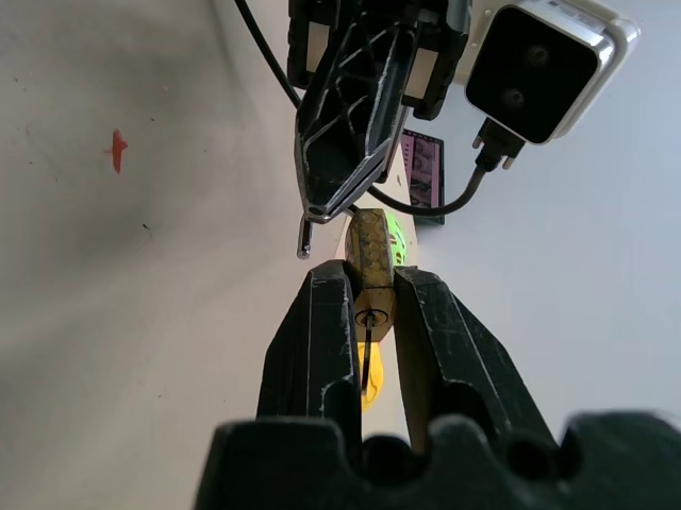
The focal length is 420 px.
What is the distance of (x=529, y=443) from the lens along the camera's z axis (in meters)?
0.058

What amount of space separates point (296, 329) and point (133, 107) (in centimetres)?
14.9

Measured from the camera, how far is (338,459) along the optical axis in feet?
0.179

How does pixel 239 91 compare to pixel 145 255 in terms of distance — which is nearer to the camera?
pixel 145 255

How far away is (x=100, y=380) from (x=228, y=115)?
0.155 m

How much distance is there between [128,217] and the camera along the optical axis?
17.3 cm

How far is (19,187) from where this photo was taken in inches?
5.18

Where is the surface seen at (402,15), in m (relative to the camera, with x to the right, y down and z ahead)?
(0.021, -0.078, 0.137)

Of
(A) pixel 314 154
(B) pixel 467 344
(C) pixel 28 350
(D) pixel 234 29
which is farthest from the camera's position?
(D) pixel 234 29

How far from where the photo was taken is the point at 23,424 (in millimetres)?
135

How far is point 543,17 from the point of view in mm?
139

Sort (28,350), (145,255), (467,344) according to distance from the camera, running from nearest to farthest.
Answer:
(467,344), (28,350), (145,255)

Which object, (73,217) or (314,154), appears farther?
(73,217)

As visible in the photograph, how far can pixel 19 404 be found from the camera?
0.437 ft

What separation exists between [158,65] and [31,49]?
2.35 inches

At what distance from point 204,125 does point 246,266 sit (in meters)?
0.087

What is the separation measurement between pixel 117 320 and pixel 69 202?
0.050 metres

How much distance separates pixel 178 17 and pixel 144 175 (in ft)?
0.266

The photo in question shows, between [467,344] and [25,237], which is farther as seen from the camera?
[25,237]

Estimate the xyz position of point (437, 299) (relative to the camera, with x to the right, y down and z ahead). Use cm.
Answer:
(1.9, 0.9, 8.1)

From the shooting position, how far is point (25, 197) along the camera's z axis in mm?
133

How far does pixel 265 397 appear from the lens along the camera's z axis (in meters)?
0.064

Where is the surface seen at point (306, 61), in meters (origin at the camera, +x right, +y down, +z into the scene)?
(-0.011, -0.072, 0.157)
